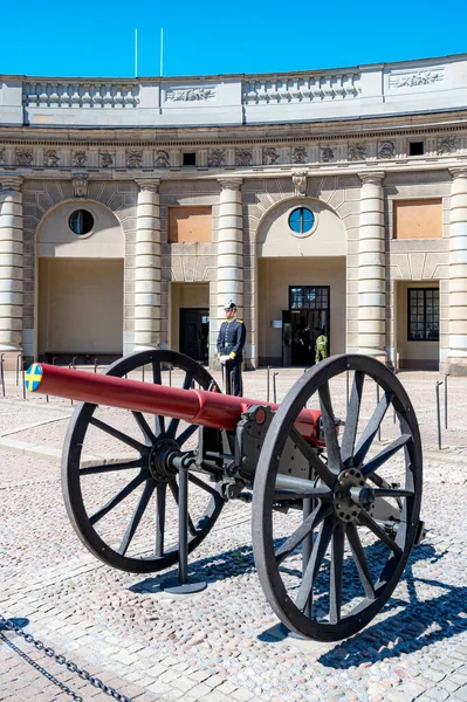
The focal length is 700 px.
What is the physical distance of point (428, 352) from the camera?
86.1 ft

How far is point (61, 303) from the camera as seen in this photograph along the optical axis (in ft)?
91.9

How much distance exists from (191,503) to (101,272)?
873 inches

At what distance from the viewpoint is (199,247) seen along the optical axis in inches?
1000

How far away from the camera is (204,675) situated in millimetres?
3523

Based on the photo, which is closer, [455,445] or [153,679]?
[153,679]

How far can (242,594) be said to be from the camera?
183 inches

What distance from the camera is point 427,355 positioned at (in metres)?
26.2

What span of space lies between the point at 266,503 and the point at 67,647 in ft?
4.69

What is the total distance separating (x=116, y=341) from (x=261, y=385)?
34.0 ft

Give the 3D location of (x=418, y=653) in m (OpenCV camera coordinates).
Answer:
(1.00, 1.63, 3.79)

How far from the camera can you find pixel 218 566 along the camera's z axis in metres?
5.16

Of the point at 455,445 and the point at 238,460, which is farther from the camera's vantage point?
the point at 455,445

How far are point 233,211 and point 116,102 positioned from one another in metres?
6.19

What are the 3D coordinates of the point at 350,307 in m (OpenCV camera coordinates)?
(4.09, -1.53, 24.50)

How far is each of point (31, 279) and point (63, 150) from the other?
4863mm

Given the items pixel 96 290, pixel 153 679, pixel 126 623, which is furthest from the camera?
pixel 96 290

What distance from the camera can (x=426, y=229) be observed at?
24.0 m

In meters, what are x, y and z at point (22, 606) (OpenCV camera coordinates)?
(-1.34, 1.62, 4.45)

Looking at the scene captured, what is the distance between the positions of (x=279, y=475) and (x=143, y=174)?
74.3 ft

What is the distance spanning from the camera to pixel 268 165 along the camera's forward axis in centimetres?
2503

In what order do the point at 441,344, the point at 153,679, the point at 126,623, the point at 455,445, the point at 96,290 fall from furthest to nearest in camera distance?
the point at 96,290
the point at 441,344
the point at 455,445
the point at 126,623
the point at 153,679

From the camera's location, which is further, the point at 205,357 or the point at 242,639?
the point at 205,357
